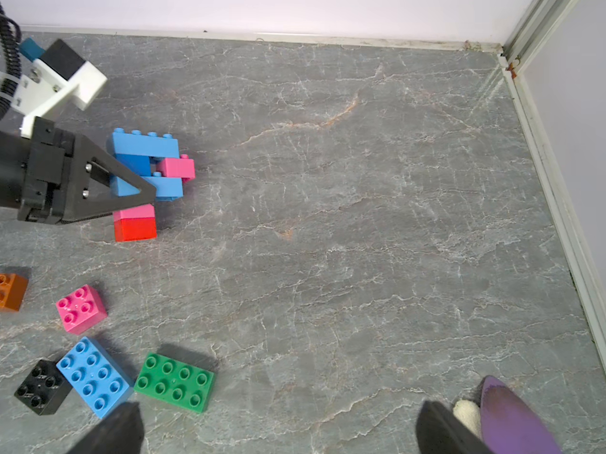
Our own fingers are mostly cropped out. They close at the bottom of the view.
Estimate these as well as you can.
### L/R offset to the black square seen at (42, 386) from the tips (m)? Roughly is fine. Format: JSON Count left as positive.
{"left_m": 0.21}

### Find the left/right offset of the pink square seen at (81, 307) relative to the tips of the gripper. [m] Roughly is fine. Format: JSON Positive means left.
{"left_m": 0.19}

